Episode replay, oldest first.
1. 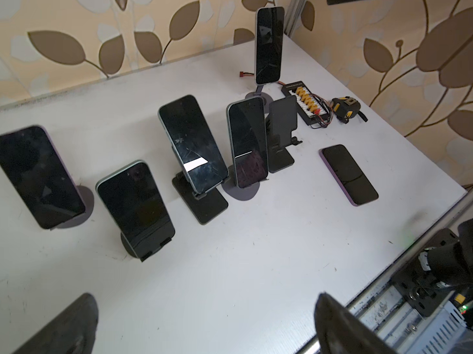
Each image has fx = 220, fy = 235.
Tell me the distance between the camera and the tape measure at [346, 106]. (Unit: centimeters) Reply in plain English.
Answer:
In this image, the depth of the tape measure at [346, 106] is roughly 63.2 cm.
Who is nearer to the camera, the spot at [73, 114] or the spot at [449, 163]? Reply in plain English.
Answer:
Of the spot at [73, 114] and the spot at [449, 163], the one in front from the camera's view is the spot at [73, 114].
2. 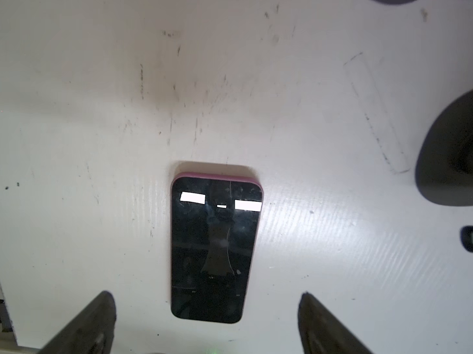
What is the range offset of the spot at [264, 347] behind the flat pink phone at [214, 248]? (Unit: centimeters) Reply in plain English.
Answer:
Seen from the camera, the spot at [264, 347] lies further off than the flat pink phone at [214, 248] by about 5.8 cm.
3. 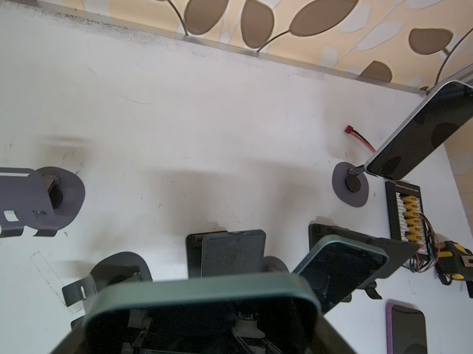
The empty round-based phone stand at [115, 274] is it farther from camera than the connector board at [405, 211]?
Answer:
no
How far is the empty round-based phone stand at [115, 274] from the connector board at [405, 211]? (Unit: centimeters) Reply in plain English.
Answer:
Straight-line distance, the empty round-based phone stand at [115, 274] to the connector board at [405, 211]: 53.3 cm.
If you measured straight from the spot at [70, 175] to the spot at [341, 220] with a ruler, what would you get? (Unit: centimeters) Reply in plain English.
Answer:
The estimated distance from the spot at [341, 220] to the spot at [70, 175] is 46.3 cm.
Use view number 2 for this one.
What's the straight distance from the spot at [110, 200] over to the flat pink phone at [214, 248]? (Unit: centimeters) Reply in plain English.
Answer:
A straight line from the spot at [110, 200] to the flat pink phone at [214, 248] would be 9.6 cm long.
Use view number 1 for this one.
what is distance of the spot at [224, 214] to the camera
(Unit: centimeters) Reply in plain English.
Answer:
In camera coordinates, the spot at [224, 214] has a depth of 43.8 cm.
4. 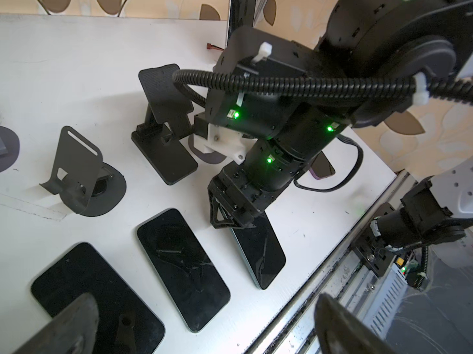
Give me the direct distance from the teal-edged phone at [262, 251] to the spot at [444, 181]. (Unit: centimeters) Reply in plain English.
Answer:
The real-world distance between the teal-edged phone at [262, 251] and the spot at [444, 181] is approximately 29.9 cm.
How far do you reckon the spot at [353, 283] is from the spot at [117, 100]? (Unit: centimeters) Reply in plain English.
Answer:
The actual distance between the spot at [353, 283] and the spot at [117, 100] is close to 53.2 cm.
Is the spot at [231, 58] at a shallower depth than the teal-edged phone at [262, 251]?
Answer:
yes
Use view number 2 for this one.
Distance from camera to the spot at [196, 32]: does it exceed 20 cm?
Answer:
no
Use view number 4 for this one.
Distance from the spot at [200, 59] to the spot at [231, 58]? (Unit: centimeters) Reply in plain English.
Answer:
The straight-line distance between the spot at [231, 58] and the spot at [200, 59] is 49.2 cm.
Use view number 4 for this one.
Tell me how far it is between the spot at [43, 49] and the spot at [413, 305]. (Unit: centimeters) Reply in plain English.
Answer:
The spot at [413, 305] lies at a distance from the spot at [43, 49] of about 82.5 cm.
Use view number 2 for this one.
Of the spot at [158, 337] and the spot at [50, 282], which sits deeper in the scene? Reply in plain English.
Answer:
Of the spot at [158, 337] and the spot at [50, 282], the one farther from the camera is the spot at [158, 337].
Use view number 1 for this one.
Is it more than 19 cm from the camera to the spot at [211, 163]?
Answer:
yes
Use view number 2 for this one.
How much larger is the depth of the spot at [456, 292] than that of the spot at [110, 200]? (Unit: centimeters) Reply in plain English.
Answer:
The additional distance from the camera to the spot at [456, 292], beyond the spot at [110, 200], is 5.7 cm.
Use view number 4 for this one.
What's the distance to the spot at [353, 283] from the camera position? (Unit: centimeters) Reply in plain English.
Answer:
In camera coordinates, the spot at [353, 283] has a depth of 41.0 cm.
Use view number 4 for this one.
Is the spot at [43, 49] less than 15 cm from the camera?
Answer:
no
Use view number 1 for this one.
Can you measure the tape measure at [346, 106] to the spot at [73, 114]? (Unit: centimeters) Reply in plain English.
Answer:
From the tape measure at [346, 106] to the spot at [73, 114] it is 70.0 cm.
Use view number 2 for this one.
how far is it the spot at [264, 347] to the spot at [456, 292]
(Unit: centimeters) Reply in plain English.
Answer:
The segment joining the spot at [264, 347] and the spot at [456, 292] has a length of 18.6 cm.
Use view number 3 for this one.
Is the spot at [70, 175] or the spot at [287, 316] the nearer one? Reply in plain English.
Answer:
Comparing the spot at [70, 175] and the spot at [287, 316], the smaller distance from the camera belongs to the spot at [287, 316].
